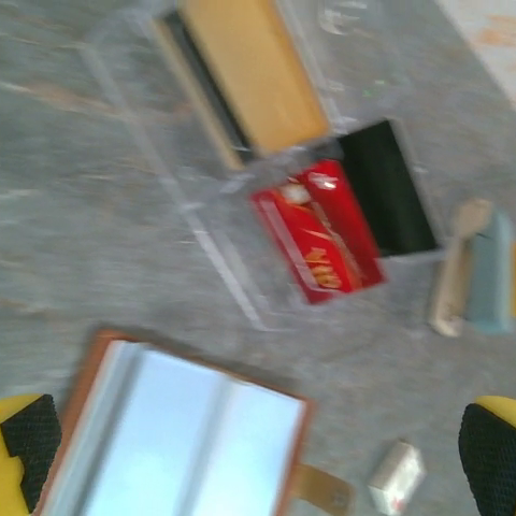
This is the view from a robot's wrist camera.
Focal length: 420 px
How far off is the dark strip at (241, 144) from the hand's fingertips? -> 17.1 centimeters
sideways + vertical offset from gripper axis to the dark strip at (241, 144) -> left 1.1 centimeters, then up 2.7 centimeters
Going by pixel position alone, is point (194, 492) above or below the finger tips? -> below
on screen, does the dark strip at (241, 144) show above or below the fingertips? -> above
